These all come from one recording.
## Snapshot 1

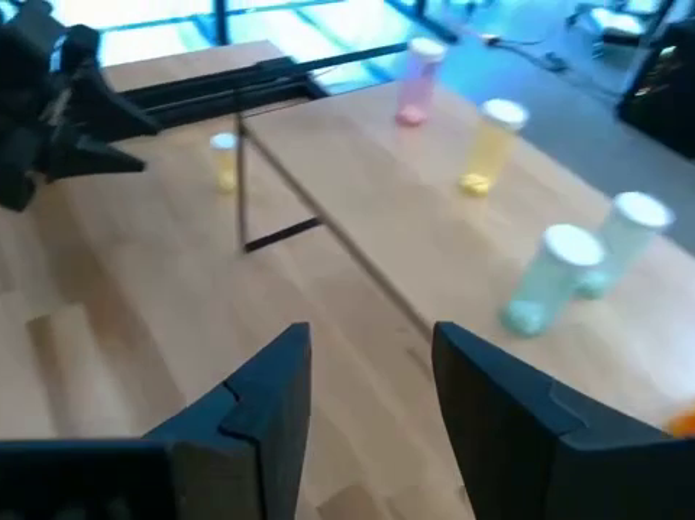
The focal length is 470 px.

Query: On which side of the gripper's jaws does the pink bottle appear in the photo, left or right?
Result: Right
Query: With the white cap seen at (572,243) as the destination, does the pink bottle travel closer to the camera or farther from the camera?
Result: Closer
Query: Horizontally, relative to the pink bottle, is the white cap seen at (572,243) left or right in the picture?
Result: Right
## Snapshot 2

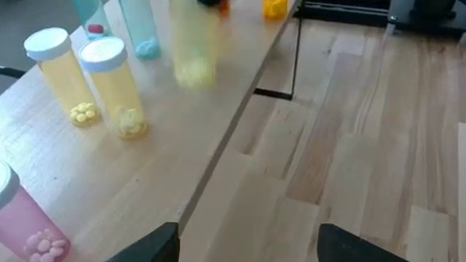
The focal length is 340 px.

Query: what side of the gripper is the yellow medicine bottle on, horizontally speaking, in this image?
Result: Left
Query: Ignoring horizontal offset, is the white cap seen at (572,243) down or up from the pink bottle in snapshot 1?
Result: Down
